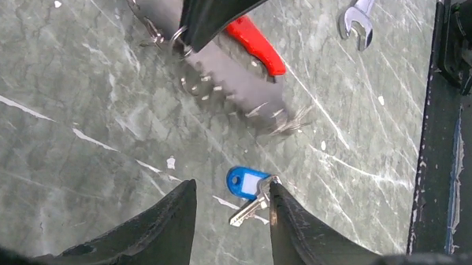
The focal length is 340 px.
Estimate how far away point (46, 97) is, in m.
0.198
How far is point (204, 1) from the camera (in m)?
0.182
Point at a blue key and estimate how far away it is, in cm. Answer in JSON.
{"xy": [243, 178], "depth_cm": 25.3}
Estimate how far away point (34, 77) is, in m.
0.196
